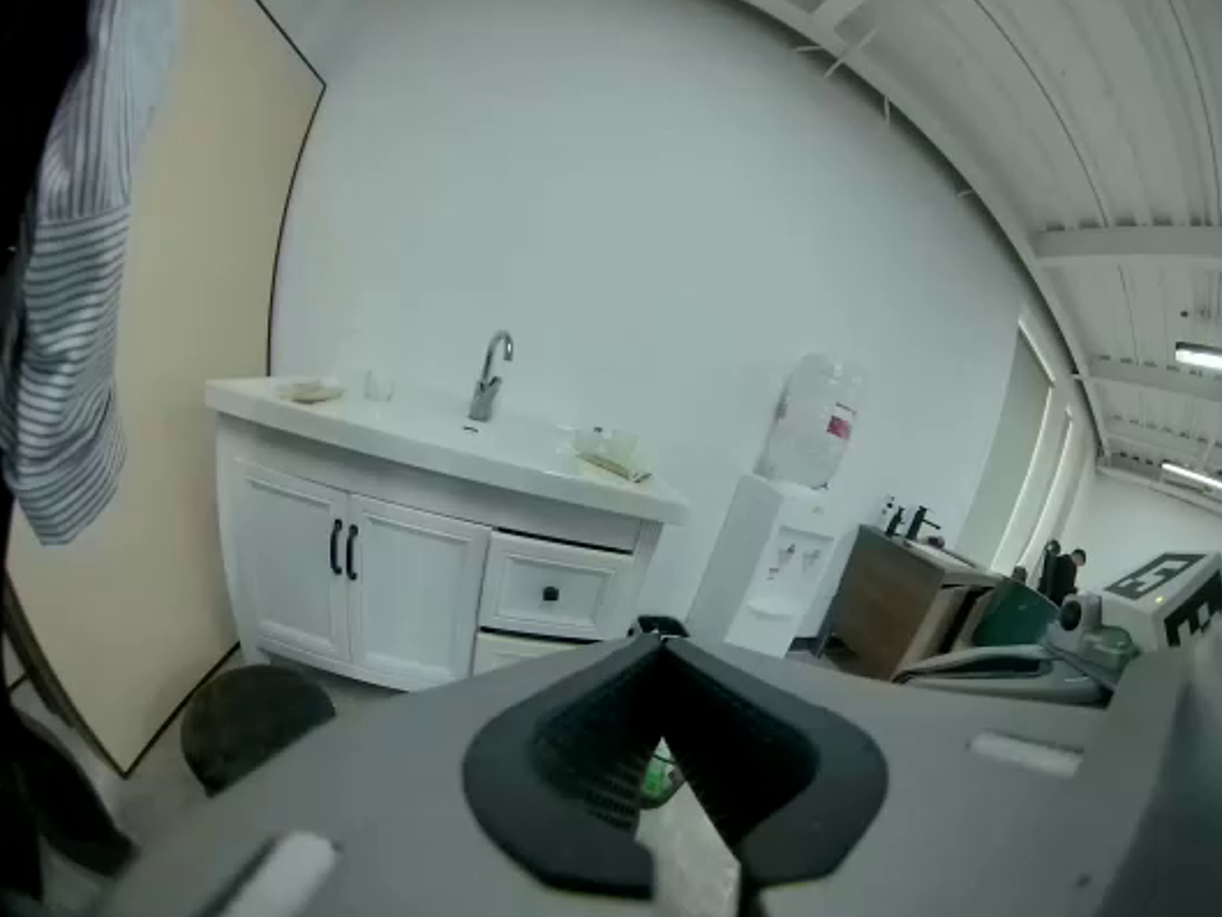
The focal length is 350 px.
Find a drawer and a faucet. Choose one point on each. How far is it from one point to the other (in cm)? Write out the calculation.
Drawer: pixel (544, 587), depth ~ 67.2 cm
Faucet: pixel (486, 391), depth ~ 86.8 cm
Gap in the image plane ~ 50.8 cm
Depth gap = 86.8 - 67.2 = 19.6 cm
Distance = sqrt(gap in the image plane**2 + depth gap**2) = sqrt(50.8**2 + 19.6**2) = 54.4 cm
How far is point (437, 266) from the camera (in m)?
0.823
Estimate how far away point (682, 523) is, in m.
0.696
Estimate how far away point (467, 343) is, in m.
0.908
